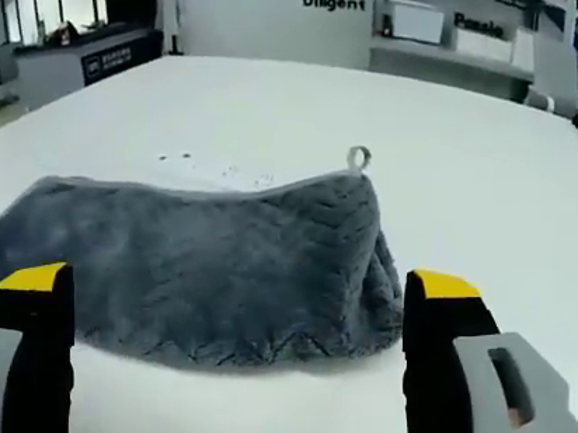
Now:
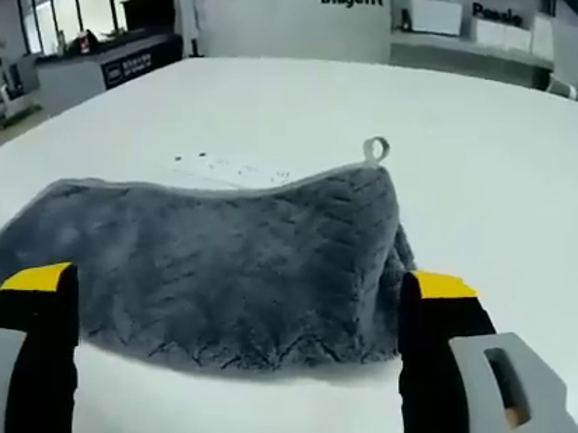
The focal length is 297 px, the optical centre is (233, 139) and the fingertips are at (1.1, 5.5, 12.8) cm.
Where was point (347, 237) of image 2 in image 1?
[332, 241]
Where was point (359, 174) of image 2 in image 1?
[343, 182]
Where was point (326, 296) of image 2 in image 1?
[314, 296]
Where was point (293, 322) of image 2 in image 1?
[286, 320]
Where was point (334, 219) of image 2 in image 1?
[319, 223]
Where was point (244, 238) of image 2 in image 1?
[234, 240]
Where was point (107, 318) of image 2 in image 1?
[103, 318]
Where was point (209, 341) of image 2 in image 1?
[206, 339]
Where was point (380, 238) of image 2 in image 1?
[363, 243]
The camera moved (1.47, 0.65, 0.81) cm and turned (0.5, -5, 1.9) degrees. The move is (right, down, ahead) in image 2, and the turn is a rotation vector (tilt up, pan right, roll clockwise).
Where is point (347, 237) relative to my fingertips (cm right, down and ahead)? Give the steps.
In image 1: (332, 241)
Lens distortion: noticeable, but triangulation still works here
Corrected for the turn = (332, 241) rotated by (-0.5, 5, -1.9) degrees = (366, 244)
Parallax in x = 366 - 347 = 19 px
Pixels from centre = 366 - 233 = 133 px
Depth = (focal length × move right - pixels from centre × move ahead) / parallax = (297 × 1.47 - 133 × 0.81) / 19 = (436.59 - 107.73) / 19 = 328.86 / 19 = 17.3 cm
Right of the camera ≈ 7.3 cm
Down from the camera ≈ 6.3 cm
From the fingertips = (right, down, depth) - fingertips = (7.3, 6.3, 17.3) - (1.1, 5.5, 12.8) = (6.2, 0.8, 4.5) cm
Between the fingers? no
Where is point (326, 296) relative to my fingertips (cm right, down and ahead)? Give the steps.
In image 1: (314, 296)
Lens distortion: noticeable, but triangulation still works here
Corrected for the turn = (314, 296) rotated by (-0.5, 5, -1.9) degrees = (349, 301)
Parallax in x = 349 - 326 = 23 px
Pixels from centre = 349 - 233 = 116 px
Depth = (focal length × move right - pixels from centre × move ahead) / parallax = (297 × 1.47 - 116 × 0.81) / 23 = (436.59 - 93.96) / 23 = 342.63 / 23 = 14.9 cm
Right of the camera ≈ 5.4 cm
Down from the camera ≈ 9.2 cm
From the fingertips = (right, down, depth) - fingertips = (5.4, 9.2, 14.9) - (1.1, 5.5, 12.8) = (4.3, 3.7, 2.1) cm
Between the fingers? no
